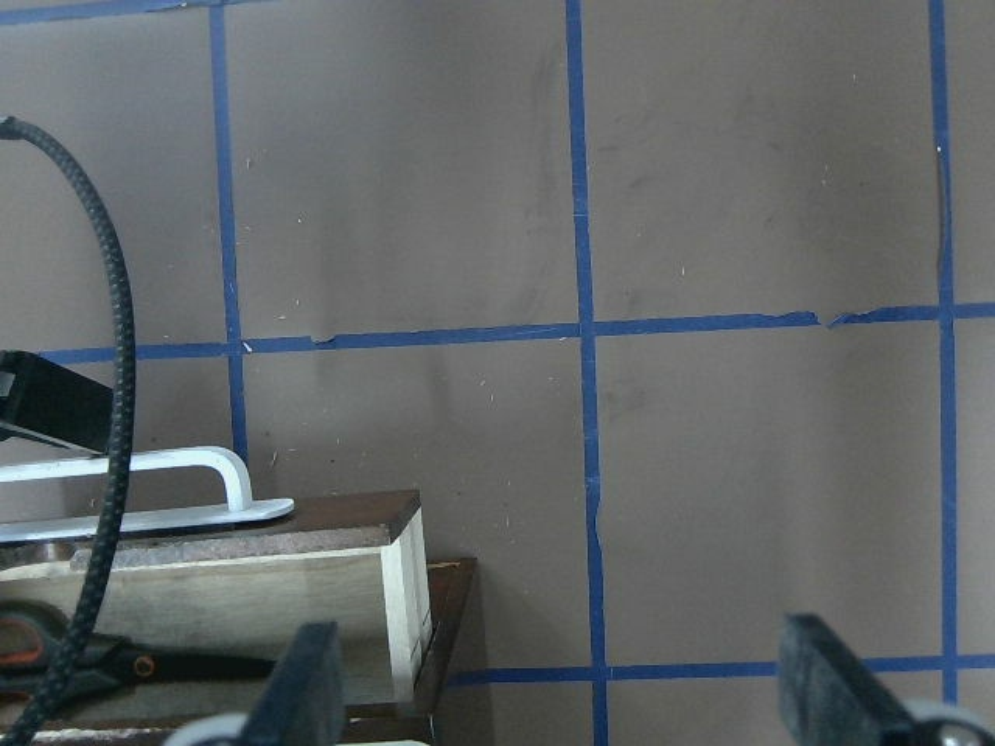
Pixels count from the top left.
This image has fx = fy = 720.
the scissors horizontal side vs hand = Left
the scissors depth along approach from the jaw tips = 196 millimetres
